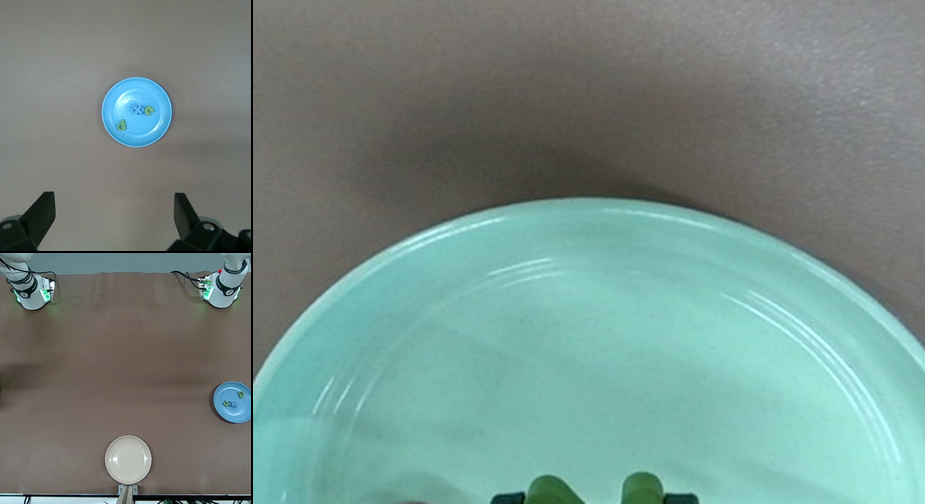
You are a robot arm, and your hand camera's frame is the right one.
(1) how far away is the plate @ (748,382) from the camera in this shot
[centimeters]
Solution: approx. 18.4 centimeters
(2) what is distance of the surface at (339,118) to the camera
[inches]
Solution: approx. 7.4 inches
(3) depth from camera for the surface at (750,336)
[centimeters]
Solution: approx. 18.0 centimeters
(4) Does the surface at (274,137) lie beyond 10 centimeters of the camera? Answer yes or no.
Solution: yes
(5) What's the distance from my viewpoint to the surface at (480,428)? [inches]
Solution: approx. 7.8 inches
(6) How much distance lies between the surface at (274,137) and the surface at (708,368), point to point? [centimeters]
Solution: approx. 12.6 centimeters
